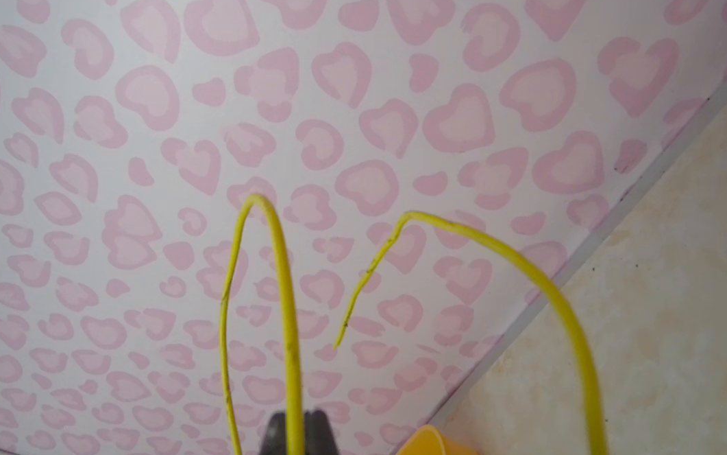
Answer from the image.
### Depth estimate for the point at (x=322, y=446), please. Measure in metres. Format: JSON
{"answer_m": 0.085}

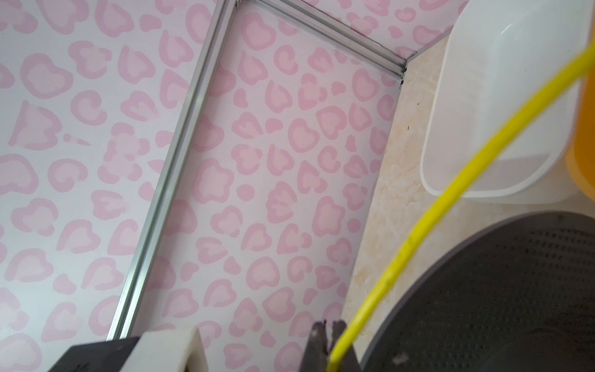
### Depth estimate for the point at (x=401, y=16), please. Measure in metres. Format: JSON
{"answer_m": 0.496}

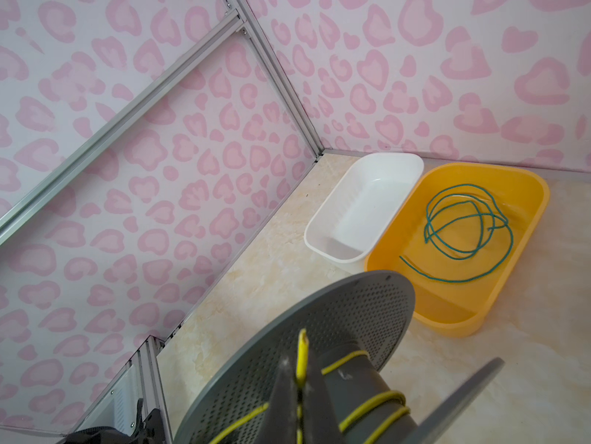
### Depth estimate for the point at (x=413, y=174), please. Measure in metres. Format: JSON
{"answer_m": 0.479}

